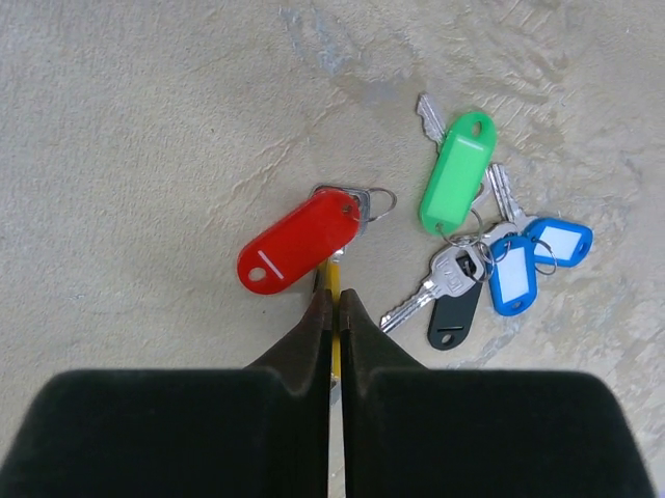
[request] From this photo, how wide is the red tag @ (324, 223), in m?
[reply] 0.021 m
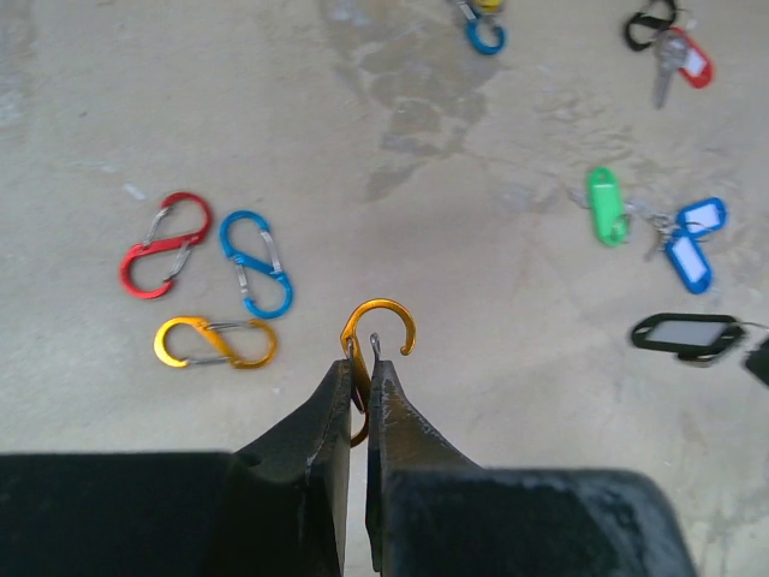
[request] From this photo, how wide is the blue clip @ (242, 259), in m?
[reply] 0.019 m
